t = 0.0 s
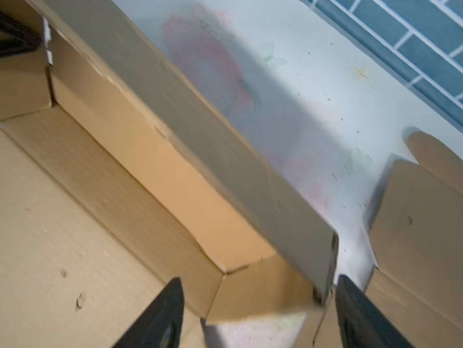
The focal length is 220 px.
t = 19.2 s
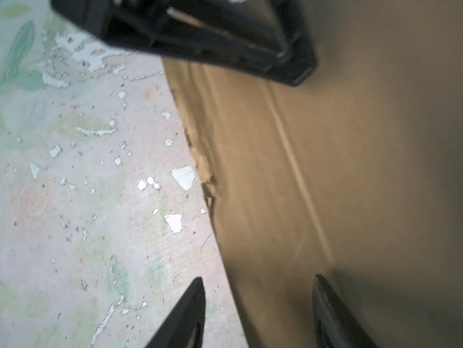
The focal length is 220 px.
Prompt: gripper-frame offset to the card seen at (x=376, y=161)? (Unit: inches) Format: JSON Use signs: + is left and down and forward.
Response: {"left_in": -2.5, "down_in": -1.5, "forward_in": 1.5}

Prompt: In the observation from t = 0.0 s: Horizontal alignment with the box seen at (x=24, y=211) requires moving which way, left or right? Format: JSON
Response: {"answer": "left"}

